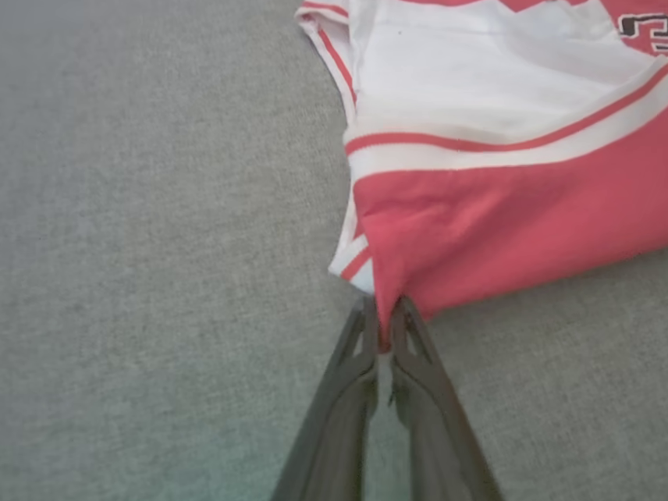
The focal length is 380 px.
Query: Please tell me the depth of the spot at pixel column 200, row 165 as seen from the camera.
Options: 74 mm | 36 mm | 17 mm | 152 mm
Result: 152 mm
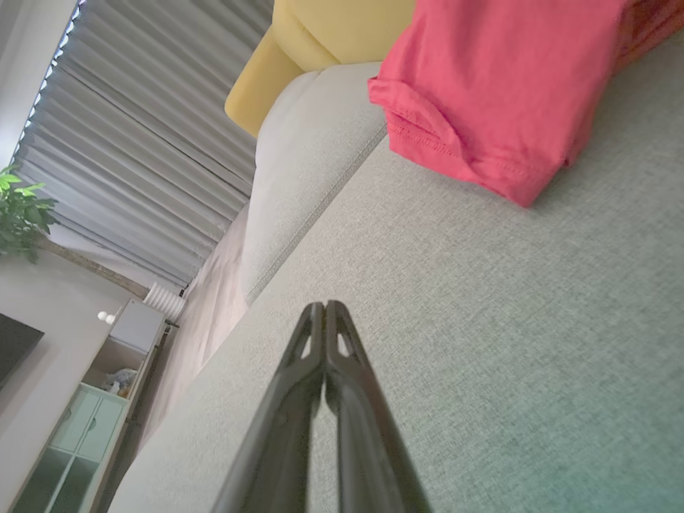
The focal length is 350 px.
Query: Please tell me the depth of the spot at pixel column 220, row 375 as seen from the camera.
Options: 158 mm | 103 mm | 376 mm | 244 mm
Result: 376 mm
